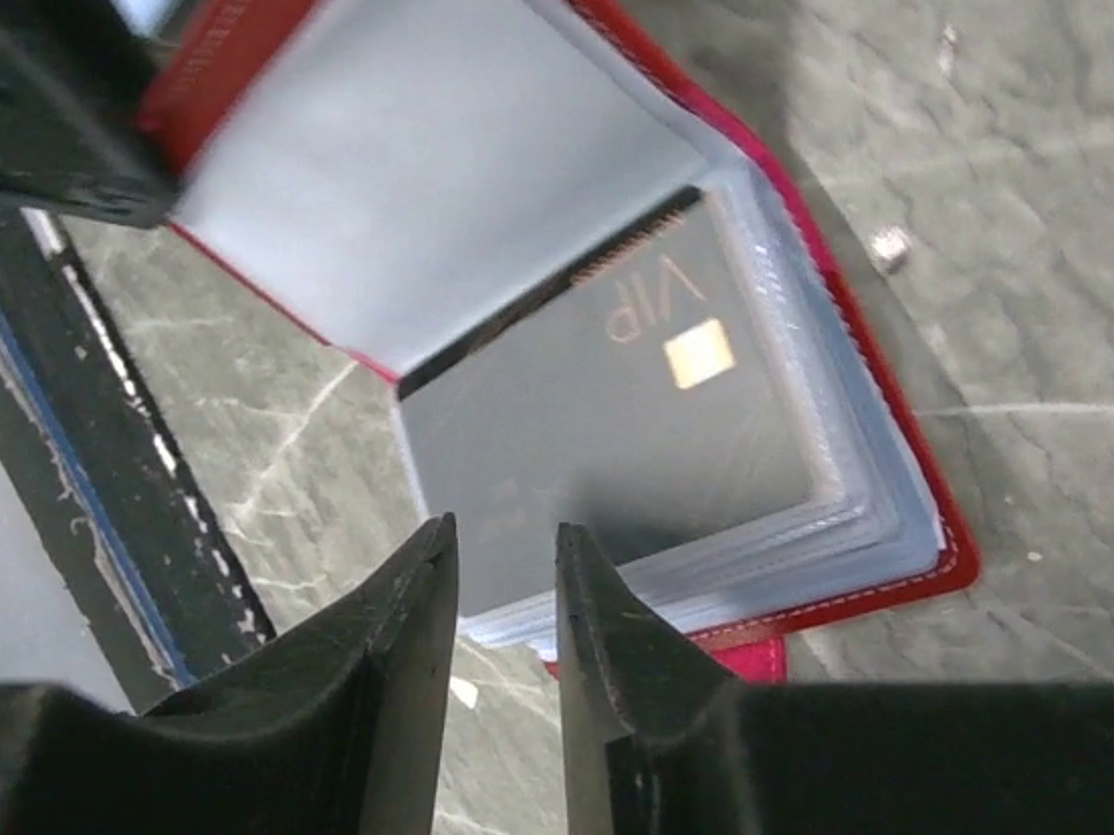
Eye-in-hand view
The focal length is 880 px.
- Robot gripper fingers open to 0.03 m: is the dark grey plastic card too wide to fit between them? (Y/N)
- Y
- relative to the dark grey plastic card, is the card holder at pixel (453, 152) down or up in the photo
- Up
